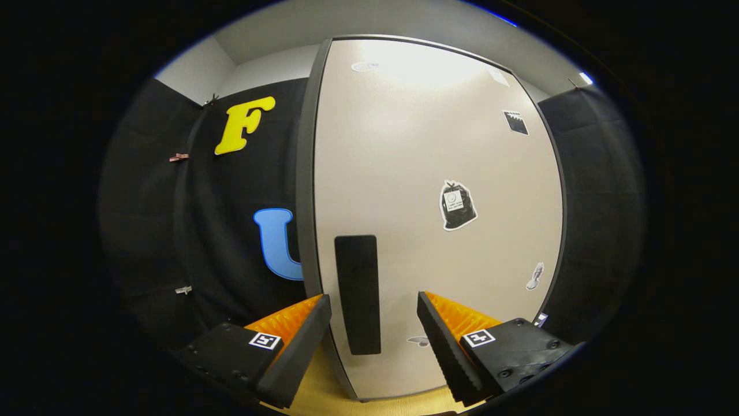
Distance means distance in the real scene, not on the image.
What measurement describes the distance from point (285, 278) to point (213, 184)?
1.785 feet

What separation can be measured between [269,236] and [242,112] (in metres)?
0.663

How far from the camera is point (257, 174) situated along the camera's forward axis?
604mm

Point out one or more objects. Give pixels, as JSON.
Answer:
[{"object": "black bag sticker", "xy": [457, 205]}, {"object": "black vertical handle", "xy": [358, 291]}, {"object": "shoe cabinet door", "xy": [427, 174]}]

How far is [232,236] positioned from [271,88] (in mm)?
783

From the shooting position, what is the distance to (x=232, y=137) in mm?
580

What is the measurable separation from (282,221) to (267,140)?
37.4cm

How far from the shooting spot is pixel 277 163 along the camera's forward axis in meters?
0.612

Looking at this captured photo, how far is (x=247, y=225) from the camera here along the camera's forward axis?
0.598m

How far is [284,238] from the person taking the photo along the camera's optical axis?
0.612 m

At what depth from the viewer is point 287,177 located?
2.026 feet

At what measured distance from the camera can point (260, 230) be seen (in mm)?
603

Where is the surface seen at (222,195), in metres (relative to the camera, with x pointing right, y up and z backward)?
(-0.617, 0.096, -0.583)

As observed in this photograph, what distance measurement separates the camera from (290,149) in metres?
0.615

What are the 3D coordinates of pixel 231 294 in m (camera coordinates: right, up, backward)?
(-0.606, -0.385, -0.559)
